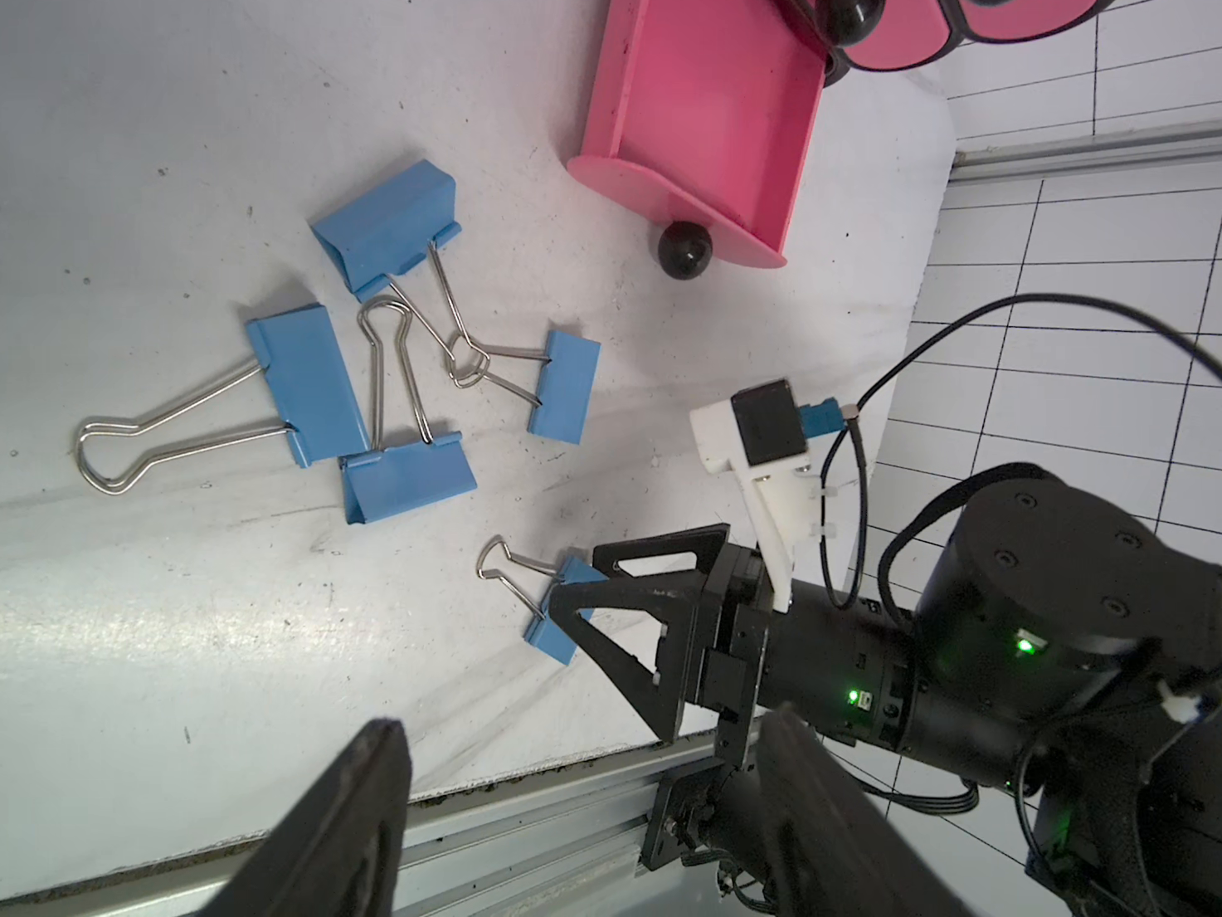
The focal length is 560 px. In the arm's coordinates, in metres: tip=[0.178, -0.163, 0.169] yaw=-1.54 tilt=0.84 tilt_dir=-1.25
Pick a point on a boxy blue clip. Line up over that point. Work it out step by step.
Boxy blue clip: at (376, 237)
Where the gripper would land: (244, 493)
Offset right in the picture ≈ 0.051 m
Offset up in the picture ≈ 0.081 m
Picture right, in the arm's axes = (cos(yaw), sin(yaw)) = (cos(-1.54), sin(-1.54)) = (0.031, -1.000)
Picture up, in the arm's axes = (-sin(yaw), cos(yaw)) = (1.000, 0.031)
Move = offset right × picture right + offset up × picture up = 0.051 × (0.031, -1.000) + 0.081 × (1.000, 0.031) = (0.083, -0.048) m
Target = tip + move = (0.178, -0.163) + (0.083, -0.048) = (0.261, -0.211) m
Length of the move = √(0.083² + (-0.048)²) = 0.096 m
Lined up to begin with (within 0.02 m)? 0.096 ≥ 0.02, so no
